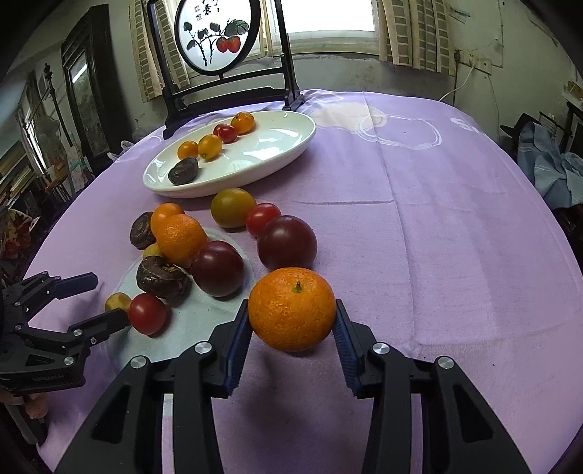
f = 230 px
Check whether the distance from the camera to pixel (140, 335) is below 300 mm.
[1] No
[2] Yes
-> [2]
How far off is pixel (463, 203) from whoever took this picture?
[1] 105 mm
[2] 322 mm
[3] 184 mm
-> [3]
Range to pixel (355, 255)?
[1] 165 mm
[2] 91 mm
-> [1]
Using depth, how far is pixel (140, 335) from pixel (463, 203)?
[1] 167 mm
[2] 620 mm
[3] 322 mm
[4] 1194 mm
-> [3]
